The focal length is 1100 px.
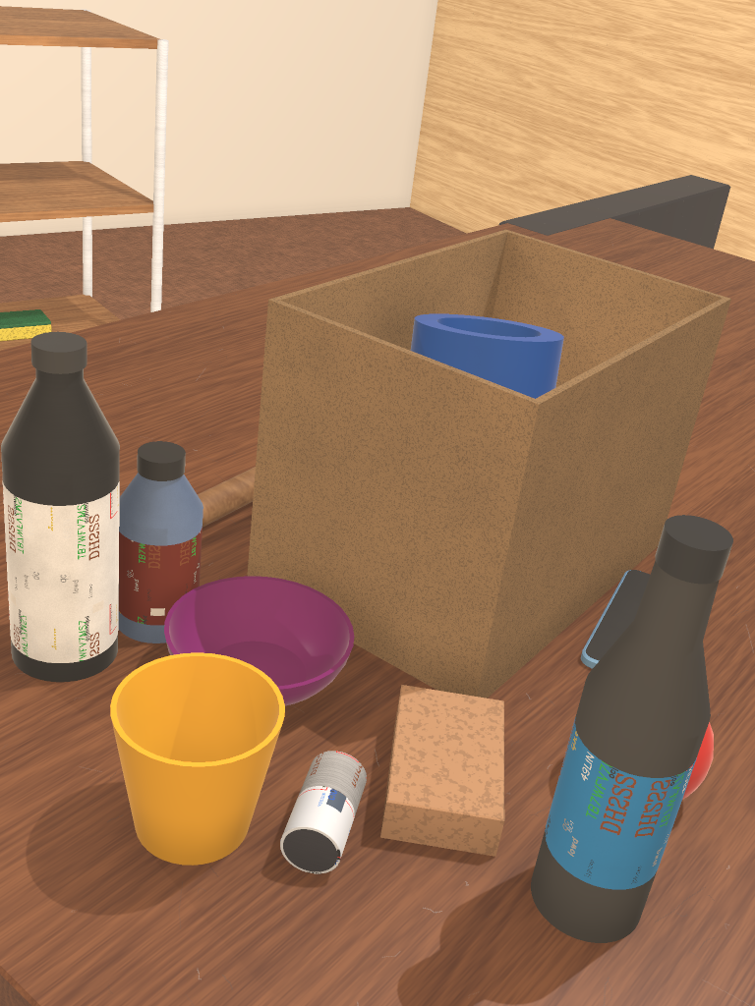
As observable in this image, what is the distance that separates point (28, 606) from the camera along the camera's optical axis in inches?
26.32

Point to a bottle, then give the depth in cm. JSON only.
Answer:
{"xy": [157, 541], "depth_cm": 70.0}

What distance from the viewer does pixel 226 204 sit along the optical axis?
15.032ft

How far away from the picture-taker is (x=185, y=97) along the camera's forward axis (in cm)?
425.5

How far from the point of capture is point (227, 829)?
1.877ft

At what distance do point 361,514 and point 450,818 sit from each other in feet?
0.689

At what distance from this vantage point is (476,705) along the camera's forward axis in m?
0.679

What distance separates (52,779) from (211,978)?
0.522 feet

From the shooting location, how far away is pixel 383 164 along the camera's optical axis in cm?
496.8

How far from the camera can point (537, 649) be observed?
0.779 meters

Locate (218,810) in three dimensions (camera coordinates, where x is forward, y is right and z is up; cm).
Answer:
(55.6, -8.0, -15.5)

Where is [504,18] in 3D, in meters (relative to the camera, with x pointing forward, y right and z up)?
(4.451, 0.514, 1.958)

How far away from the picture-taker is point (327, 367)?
69.5cm

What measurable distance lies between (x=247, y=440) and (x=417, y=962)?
0.566 m

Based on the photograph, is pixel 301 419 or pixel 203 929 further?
pixel 301 419

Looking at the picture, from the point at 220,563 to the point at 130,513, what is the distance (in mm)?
145

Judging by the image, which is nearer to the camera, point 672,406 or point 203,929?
point 203,929

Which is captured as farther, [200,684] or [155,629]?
[155,629]
